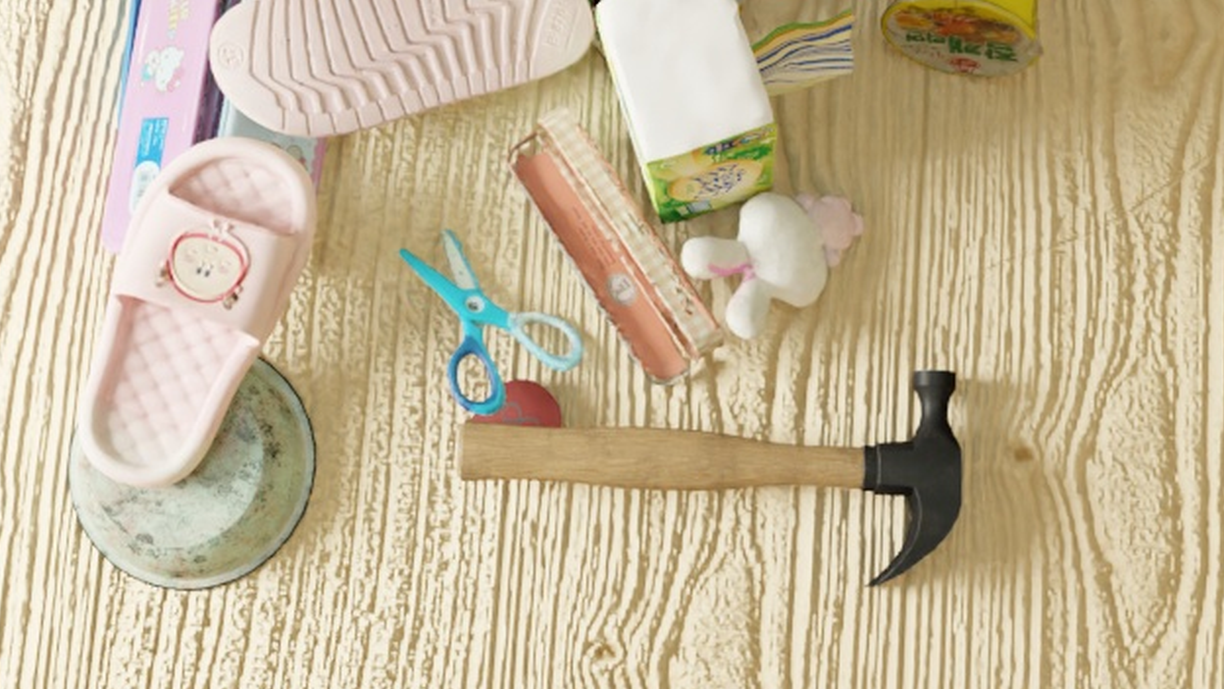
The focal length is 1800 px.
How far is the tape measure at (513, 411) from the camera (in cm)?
112.4
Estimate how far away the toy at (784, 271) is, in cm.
112.4
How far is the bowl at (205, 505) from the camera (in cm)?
111.8
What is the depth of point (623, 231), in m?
1.099
